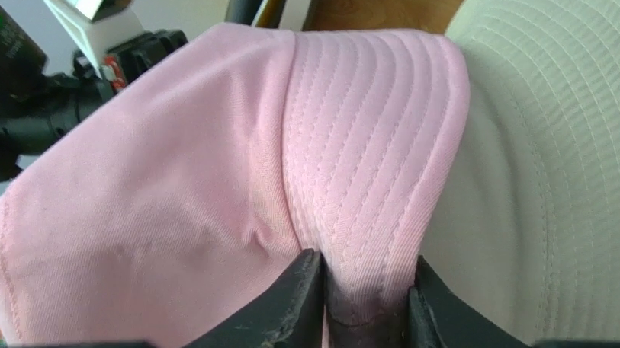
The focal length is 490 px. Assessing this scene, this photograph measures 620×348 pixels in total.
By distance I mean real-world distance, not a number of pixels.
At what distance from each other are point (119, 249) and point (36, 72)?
0.27 m

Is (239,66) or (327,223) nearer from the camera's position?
(327,223)

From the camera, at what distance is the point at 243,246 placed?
5.56 inches

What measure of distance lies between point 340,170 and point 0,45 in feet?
0.99

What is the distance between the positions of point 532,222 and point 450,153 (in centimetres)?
5.5

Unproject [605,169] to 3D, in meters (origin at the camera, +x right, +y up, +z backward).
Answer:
(0.092, 0.002, -0.144)

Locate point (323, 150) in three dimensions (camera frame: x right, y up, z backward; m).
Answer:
(0.004, 0.006, -0.125)

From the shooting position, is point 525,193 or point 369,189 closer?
point 369,189

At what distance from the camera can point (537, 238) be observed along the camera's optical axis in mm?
149

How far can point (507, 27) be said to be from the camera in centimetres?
17.0

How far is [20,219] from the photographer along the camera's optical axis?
0.14 m

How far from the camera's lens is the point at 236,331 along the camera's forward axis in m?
0.09

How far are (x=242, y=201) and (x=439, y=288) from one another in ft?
0.20

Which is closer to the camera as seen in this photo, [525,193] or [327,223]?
[327,223]

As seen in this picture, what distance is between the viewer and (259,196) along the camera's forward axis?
0.14 metres

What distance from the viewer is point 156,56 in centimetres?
33.1

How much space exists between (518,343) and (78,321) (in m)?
0.11

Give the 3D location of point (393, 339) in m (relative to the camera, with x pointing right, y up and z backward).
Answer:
(0.021, -0.040, -0.116)

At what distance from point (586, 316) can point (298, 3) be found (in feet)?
1.37

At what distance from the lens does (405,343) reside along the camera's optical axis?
115 millimetres

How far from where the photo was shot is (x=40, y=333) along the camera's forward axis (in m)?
0.13
